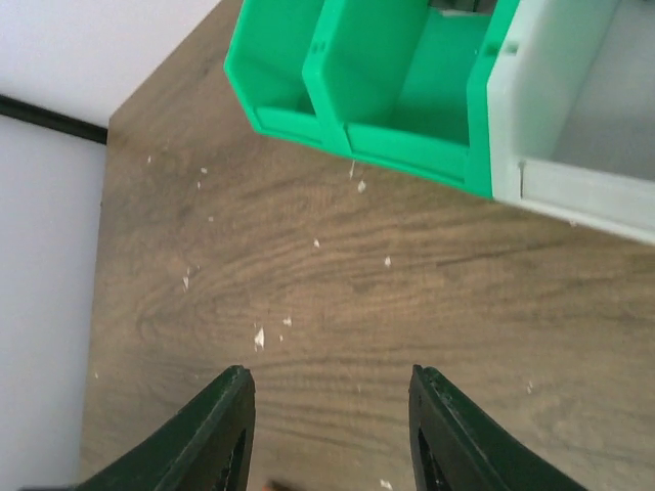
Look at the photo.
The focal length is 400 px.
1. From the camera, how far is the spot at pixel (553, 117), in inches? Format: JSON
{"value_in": 7.9}
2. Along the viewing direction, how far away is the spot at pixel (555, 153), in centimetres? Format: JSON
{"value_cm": 21.7}
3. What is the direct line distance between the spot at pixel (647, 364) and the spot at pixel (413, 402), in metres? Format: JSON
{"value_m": 0.156}
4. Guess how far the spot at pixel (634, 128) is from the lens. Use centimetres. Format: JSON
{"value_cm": 19.5}
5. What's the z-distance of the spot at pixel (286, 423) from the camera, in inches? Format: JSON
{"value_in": 13.4}
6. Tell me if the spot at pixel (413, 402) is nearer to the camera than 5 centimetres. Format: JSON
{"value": false}
